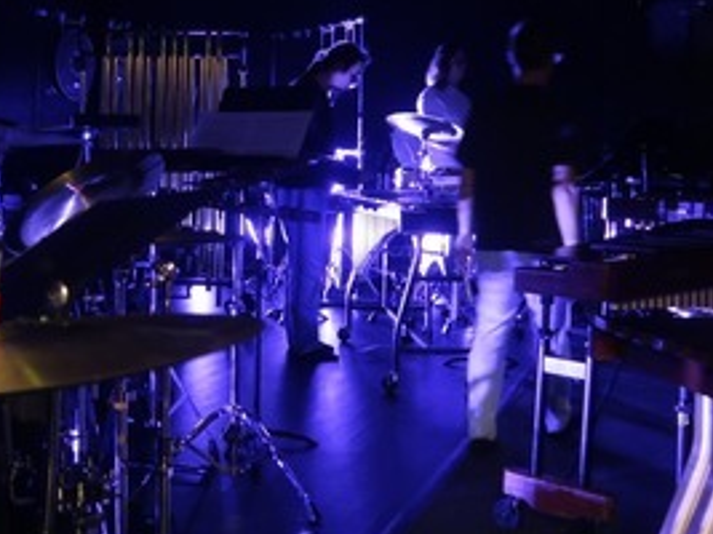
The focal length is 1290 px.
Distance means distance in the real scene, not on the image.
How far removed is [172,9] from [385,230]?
12.5 ft

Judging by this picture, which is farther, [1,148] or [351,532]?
[1,148]

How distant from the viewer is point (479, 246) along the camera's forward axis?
5.76m

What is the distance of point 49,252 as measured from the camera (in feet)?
6.28

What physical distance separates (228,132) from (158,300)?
154 centimetres

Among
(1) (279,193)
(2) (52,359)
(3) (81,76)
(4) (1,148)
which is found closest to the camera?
(2) (52,359)

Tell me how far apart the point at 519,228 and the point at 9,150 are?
228cm

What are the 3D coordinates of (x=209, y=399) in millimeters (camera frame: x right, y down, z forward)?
(-764, 688, 6766)

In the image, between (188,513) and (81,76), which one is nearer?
(188,513)

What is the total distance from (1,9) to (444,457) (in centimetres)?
512

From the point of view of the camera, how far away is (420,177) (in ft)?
29.0

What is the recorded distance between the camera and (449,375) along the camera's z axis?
26.0 ft

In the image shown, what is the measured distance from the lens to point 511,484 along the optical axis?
506cm

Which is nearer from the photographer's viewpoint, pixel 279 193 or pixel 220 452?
pixel 220 452

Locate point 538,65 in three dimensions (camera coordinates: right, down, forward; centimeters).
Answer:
(75, -86, 564)

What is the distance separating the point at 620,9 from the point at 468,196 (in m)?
5.15

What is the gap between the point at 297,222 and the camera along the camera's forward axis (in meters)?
7.36

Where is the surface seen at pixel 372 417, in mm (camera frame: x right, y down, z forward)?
(67, 749, 6644)

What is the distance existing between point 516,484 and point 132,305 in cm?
158

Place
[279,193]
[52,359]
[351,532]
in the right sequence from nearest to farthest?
[52,359]
[351,532]
[279,193]

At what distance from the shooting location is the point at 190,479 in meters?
5.25

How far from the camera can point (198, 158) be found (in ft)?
16.8

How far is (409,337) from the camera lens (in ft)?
29.6
